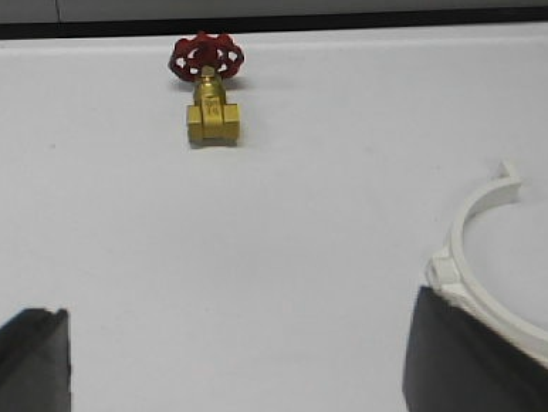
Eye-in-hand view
Can you measure the spot at 514,54 to the spot at 442,16? Give it in cm. Number only.
6.6
Say how far the spot at 71,247 is from the spot at 348,225. Give it in cm. Number only.
16.6
From this vantage point, how far off is the spot at 74,138? Give it in cm. Number only.
45.7
Relative to the camera, is the spot at 442,16 farther off than the spot at 148,132?
Yes.
What is the depth value of the spot at 71,247? Give it in cm. Number only.
40.1
How far is the spot at 514,54 from me, looking through this camera? Give it in cm. Number only.
54.9
